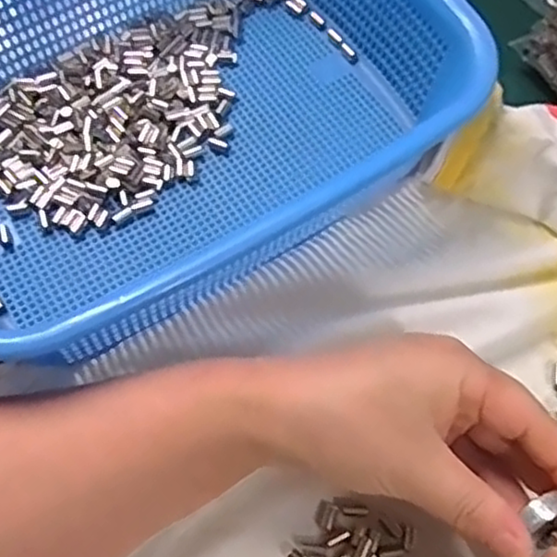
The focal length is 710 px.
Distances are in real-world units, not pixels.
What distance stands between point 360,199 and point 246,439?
162 mm

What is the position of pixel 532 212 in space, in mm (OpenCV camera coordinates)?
(133, -34, 381)

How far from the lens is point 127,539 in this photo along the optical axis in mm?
281

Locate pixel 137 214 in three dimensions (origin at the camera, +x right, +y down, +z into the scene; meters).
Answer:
(-0.075, -0.033, 0.371)

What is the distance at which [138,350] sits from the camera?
0.333 metres

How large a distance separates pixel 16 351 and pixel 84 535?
7.6 cm

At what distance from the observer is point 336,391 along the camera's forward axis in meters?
0.264

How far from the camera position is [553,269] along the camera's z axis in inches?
14.75

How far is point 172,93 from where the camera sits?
39.9 centimetres

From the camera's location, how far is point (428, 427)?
0.851 ft

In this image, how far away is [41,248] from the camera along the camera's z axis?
362 mm

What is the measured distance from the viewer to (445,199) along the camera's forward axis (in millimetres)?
385

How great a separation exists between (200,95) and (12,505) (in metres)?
0.244

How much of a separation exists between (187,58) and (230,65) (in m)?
0.025

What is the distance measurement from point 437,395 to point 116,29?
0.947ft

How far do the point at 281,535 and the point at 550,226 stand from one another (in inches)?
8.23

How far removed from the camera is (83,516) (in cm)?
26.8

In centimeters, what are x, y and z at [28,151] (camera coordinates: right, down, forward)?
(-13.6, -6.8, 38.1)
